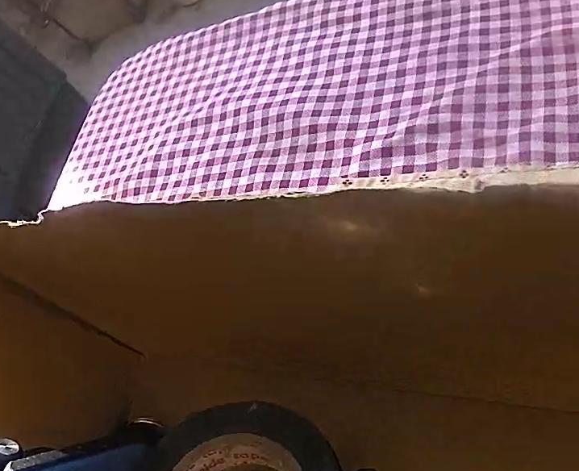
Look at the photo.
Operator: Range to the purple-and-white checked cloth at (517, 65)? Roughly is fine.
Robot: 21 centimeters
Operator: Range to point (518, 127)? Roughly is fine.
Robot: 20 centimeters
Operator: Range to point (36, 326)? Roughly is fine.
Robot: 18 centimeters
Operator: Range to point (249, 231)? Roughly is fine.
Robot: 11 centimeters
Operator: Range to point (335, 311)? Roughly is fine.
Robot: 13 centimeters
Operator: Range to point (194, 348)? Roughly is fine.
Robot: 20 centimeters
